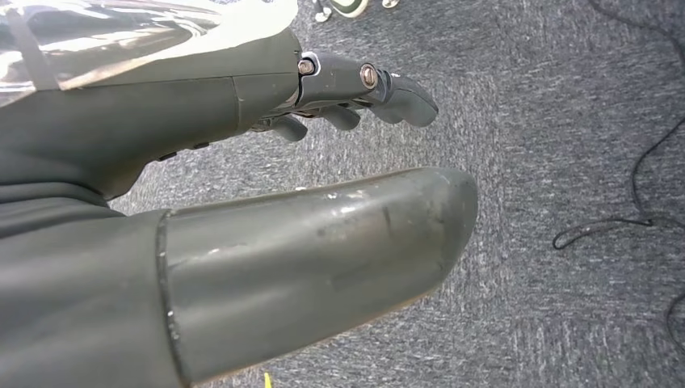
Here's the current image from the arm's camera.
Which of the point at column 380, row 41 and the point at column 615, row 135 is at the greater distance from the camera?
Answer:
It's the point at column 380, row 41.
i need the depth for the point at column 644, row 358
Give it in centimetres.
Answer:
I'd estimate 48.1 cm.
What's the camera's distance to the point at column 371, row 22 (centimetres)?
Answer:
About 87.8 cm.
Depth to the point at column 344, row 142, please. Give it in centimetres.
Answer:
79.8 cm.
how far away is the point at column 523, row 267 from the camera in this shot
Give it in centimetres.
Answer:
57.3 cm, roughly.
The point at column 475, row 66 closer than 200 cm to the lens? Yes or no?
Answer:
yes
